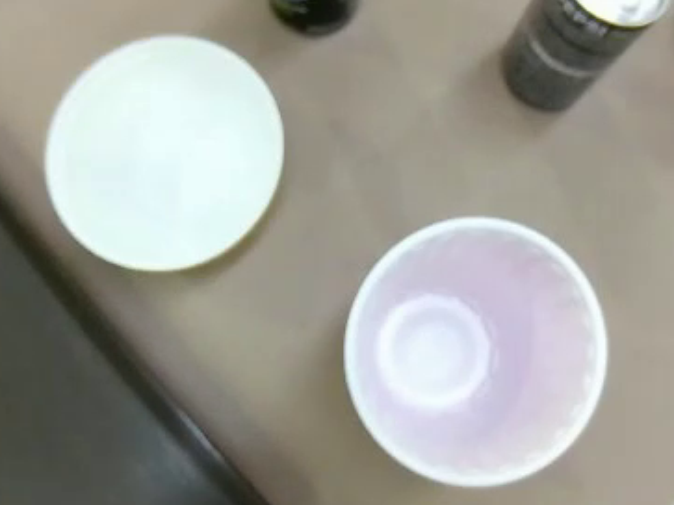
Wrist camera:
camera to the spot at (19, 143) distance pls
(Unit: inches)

13.1 in.

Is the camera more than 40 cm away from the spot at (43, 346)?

Nope.

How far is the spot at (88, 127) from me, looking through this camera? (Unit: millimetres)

319 mm.

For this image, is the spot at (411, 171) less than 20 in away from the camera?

Yep.

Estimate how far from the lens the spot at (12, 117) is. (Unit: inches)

13.1 in.

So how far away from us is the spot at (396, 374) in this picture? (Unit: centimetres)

32.6 cm.

